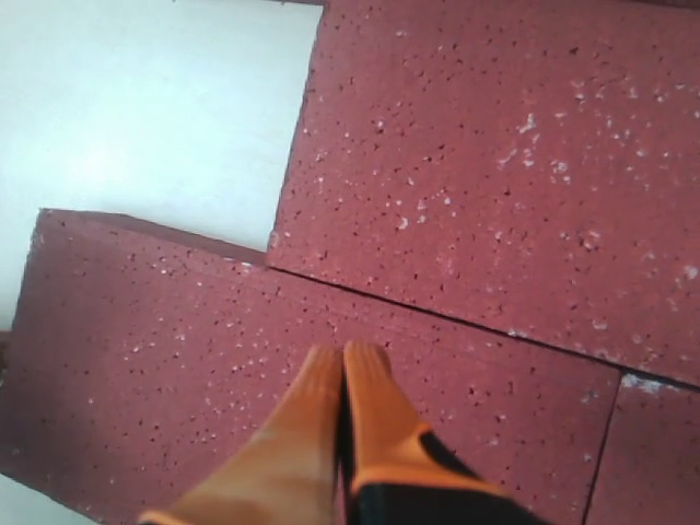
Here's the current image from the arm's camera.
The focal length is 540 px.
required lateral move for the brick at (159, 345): left
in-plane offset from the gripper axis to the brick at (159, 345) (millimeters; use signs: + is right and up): (-75, -44)
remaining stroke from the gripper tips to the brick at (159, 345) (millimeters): 89
